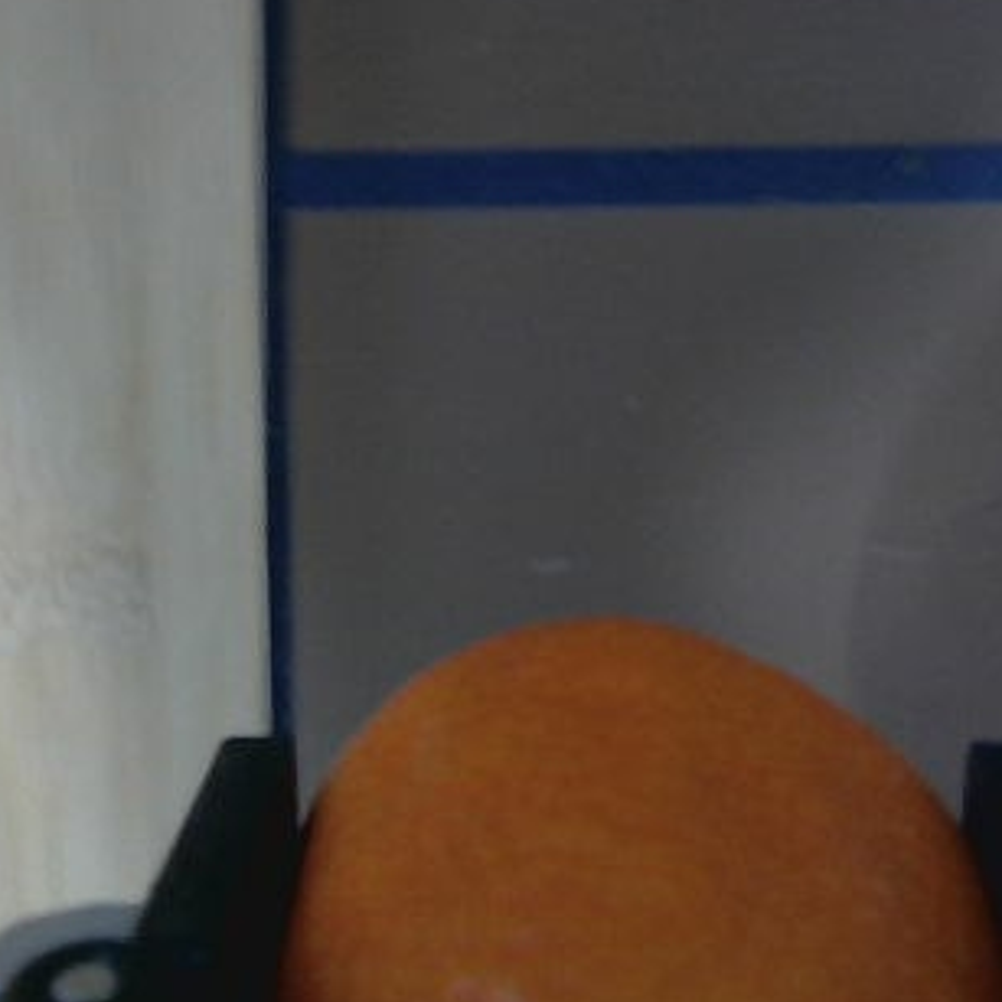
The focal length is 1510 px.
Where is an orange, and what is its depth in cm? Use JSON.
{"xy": [605, 843], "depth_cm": 11.6}
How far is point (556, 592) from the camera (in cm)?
26.6
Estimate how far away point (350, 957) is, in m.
0.116
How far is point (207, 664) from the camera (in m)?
0.266
